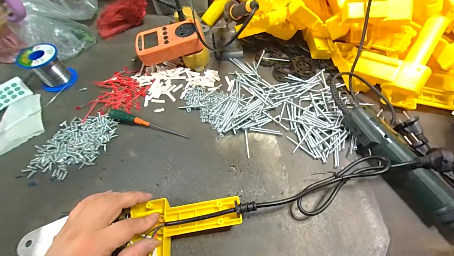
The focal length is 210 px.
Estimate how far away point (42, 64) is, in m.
0.358
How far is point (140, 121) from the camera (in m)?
0.349
